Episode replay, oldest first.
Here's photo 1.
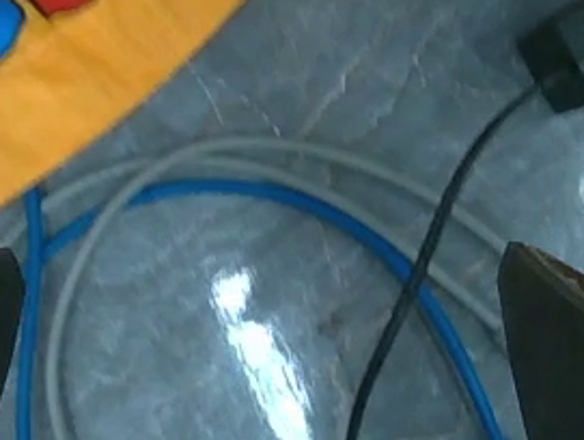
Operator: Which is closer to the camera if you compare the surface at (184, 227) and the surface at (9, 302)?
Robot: the surface at (9, 302)
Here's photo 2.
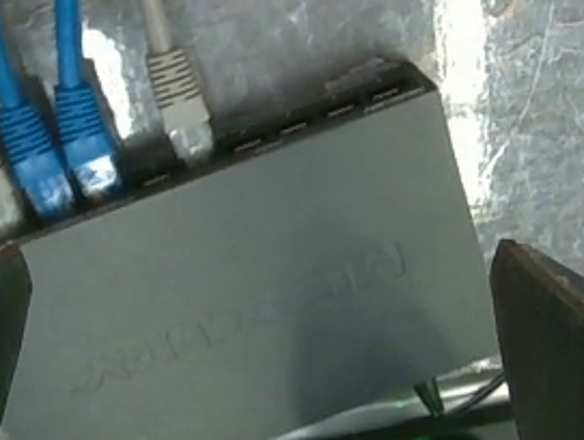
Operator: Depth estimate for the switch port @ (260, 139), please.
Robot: about 25.1 cm
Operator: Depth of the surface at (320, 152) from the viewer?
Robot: about 24.1 cm
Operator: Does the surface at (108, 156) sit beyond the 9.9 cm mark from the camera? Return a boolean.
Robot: true
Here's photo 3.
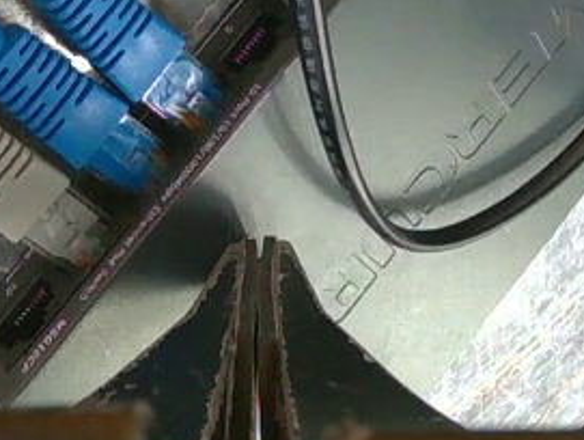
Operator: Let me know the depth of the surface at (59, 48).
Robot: about 14.1 cm
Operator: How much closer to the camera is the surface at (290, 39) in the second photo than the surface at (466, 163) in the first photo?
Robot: 10.5 cm
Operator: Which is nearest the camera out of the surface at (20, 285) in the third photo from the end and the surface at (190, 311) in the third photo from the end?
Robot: the surface at (20, 285) in the third photo from the end
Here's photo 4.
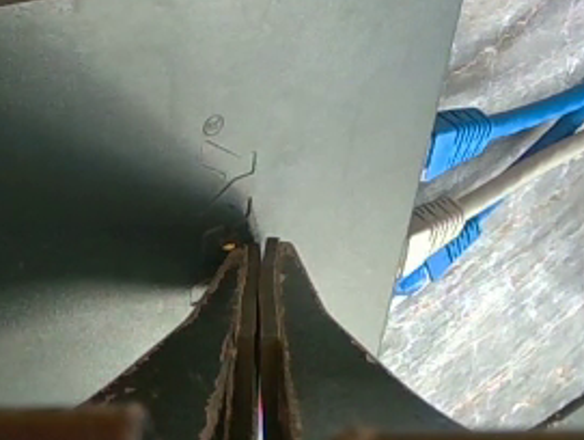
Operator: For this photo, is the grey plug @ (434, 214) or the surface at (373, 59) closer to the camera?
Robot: the surface at (373, 59)
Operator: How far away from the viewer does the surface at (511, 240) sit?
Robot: about 28.4 cm
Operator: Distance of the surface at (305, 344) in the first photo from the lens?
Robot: about 36.8 cm
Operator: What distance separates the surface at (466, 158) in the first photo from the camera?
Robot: about 35.5 cm
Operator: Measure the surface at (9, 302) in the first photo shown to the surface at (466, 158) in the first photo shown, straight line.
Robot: about 24.8 cm
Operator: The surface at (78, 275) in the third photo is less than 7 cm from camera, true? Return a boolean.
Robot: false
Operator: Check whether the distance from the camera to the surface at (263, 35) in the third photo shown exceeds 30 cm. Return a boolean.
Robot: false
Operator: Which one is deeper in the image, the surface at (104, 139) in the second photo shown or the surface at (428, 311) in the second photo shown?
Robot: the surface at (428, 311) in the second photo shown
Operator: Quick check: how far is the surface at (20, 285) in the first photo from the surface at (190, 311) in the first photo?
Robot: about 22.4 cm
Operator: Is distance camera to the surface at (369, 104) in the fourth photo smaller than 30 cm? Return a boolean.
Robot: true
